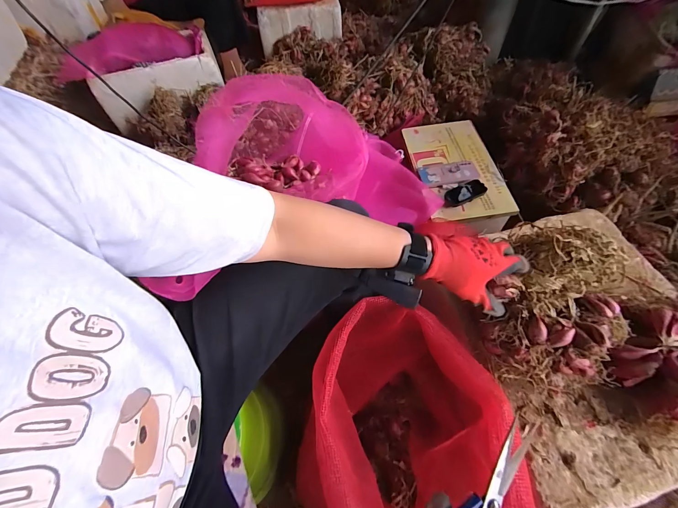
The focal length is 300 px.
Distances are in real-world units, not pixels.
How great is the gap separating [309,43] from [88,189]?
1553mm

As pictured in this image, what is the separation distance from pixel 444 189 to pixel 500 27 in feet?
3.00

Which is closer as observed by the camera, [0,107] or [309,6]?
[0,107]

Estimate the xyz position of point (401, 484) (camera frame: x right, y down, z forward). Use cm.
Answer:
(11.9, 43.4, 57.4)

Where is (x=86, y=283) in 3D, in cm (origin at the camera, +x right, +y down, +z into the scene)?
(-17.5, 2.0, 21.0)

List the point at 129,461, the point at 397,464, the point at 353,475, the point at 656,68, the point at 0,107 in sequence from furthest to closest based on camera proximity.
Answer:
1. the point at 656,68
2. the point at 397,464
3. the point at 353,475
4. the point at 129,461
5. the point at 0,107

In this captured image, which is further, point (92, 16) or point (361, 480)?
point (92, 16)

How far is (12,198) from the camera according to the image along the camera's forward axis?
0.16 m

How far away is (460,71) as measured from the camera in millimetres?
1192

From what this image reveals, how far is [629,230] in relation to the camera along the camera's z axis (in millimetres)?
802

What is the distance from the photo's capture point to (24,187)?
0.538ft

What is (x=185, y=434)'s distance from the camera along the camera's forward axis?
307 millimetres

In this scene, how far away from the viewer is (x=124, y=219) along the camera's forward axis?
0.685 feet

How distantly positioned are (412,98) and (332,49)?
52.2cm

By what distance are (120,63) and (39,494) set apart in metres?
1.53

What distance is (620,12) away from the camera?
114.9 centimetres

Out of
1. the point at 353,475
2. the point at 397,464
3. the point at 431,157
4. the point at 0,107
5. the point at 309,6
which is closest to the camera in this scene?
the point at 0,107

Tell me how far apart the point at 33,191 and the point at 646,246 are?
1100mm

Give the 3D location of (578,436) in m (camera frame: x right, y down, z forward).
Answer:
(0.355, 0.270, 0.451)

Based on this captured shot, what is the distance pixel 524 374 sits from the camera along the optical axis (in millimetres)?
456

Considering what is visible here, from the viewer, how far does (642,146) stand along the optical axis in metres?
0.91

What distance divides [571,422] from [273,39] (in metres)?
1.78

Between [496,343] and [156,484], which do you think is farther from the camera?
[496,343]
